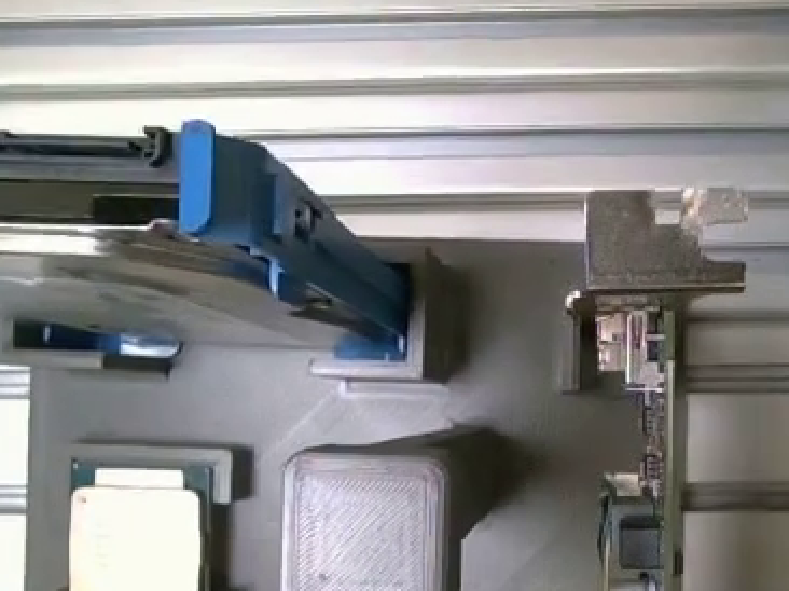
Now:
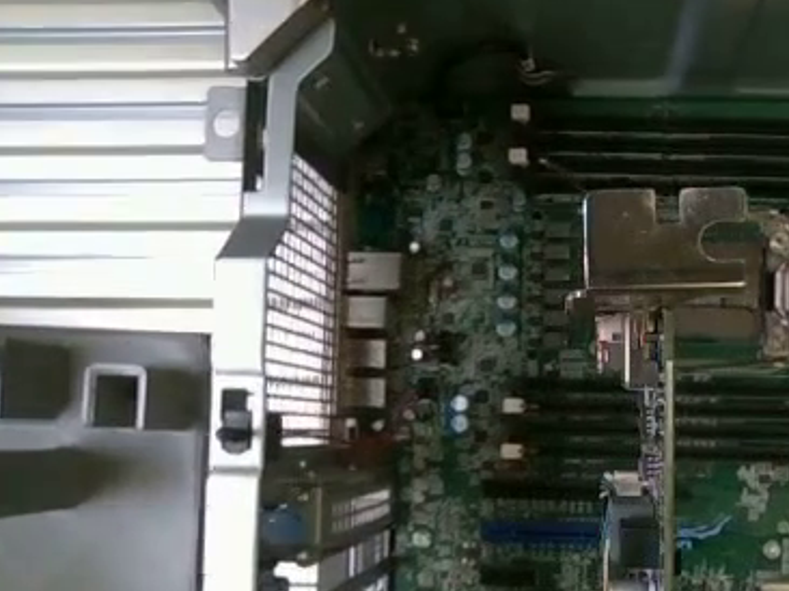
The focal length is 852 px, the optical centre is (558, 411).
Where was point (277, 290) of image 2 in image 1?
out of view
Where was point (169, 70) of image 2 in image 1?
out of view
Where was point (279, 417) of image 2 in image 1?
out of view
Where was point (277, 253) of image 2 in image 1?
out of view
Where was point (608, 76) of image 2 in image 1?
out of view
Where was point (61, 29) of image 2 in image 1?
out of view
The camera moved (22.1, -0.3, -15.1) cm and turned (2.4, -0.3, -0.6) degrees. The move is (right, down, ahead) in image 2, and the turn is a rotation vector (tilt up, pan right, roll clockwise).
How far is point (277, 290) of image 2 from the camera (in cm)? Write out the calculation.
In image 1: out of view, so can't triangulate
Depth by eye ≈ 26.6 cm
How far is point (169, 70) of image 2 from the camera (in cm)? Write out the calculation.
In image 1: out of view, so can't triangulate
Depth by eye ≈ 43.2 cm
